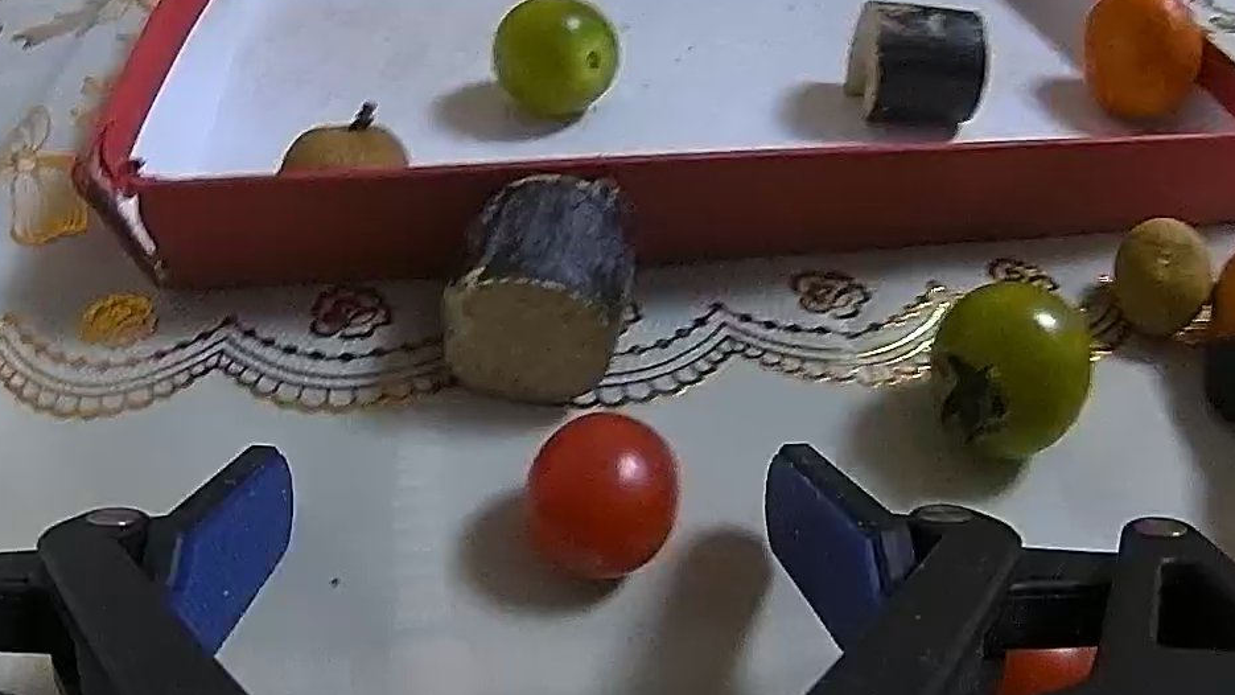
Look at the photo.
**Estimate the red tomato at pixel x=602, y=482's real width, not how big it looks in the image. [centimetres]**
2.4cm

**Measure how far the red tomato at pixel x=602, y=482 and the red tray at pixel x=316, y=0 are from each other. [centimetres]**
24.1cm

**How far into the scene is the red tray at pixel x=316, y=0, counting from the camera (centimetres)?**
34.0cm

